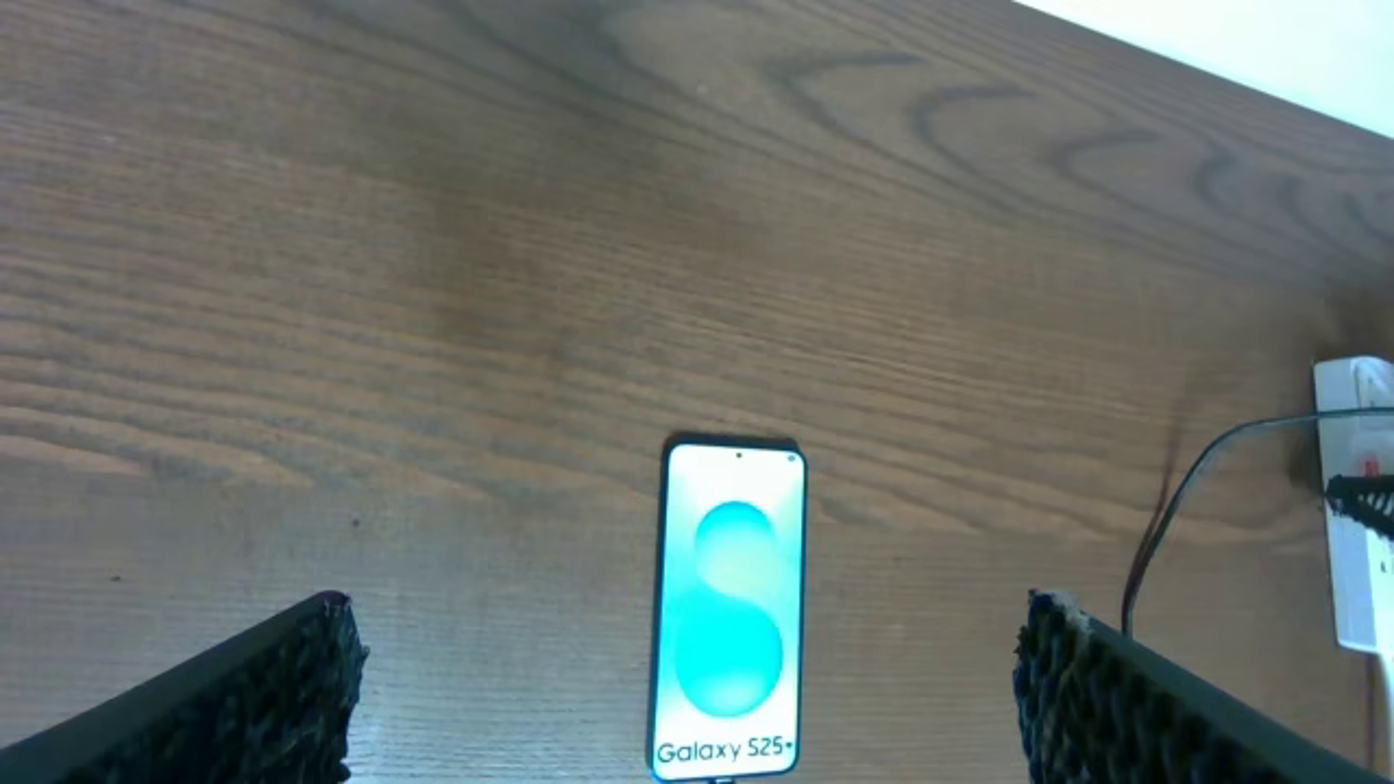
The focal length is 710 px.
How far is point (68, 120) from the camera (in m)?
0.284
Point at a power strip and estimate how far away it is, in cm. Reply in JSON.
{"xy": [1353, 380], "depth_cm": 49.5}
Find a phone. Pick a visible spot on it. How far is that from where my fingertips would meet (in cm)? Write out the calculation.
Where the fingertips would meet: pixel (696, 642), depth ≈ 9.5 cm
Phone: pixel (732, 493), depth ≈ 34.9 cm
Ahead = object depth - fingertip depth = 34.9 - 9.5 = 25.4 cm
Right of the fingertips ≈ 1.5 cm
Down from the fingertips ≈ 1.6 cm
Straight-line distance = sqrt(ahead^2 + right^2 + down^2) = sqrt(25.4^2 + 1.5^2 + 1.6^2) = 25.5 cm
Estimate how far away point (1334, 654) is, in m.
0.487
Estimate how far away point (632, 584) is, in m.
0.335
